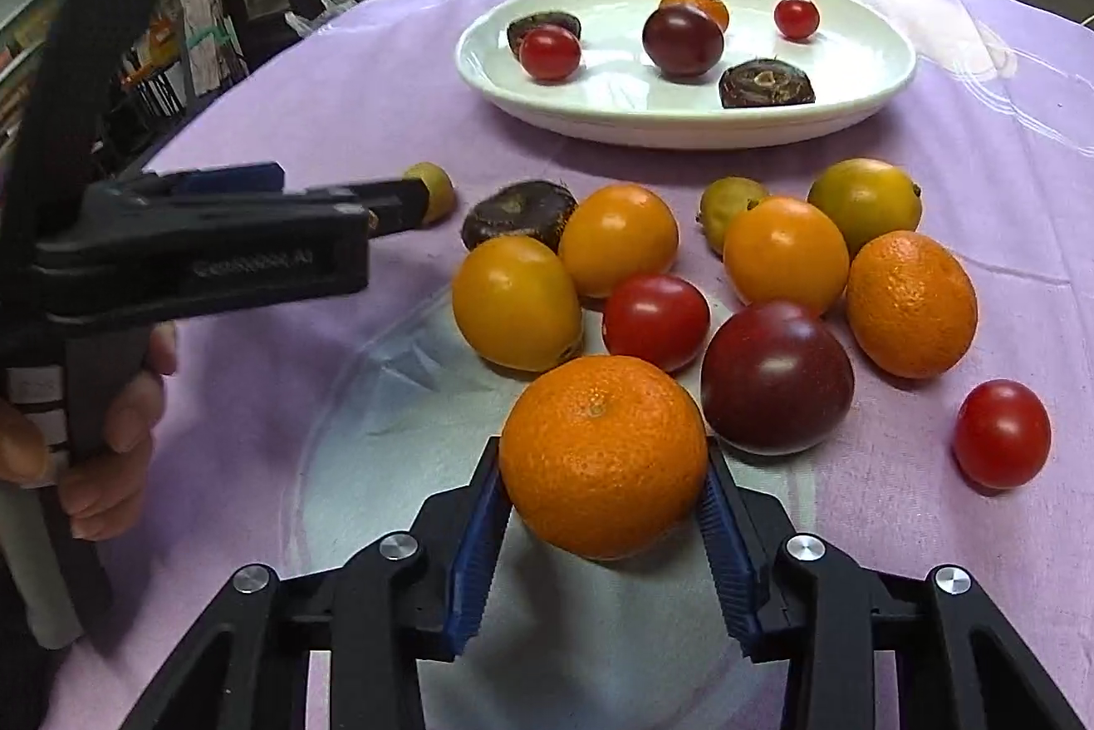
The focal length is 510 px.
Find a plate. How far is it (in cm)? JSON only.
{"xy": [851, 109], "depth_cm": 17.0}
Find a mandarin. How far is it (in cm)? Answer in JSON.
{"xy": [603, 456], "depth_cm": 9.3}
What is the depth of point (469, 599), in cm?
7.0
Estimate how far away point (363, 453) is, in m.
0.14
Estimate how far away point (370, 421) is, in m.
0.15
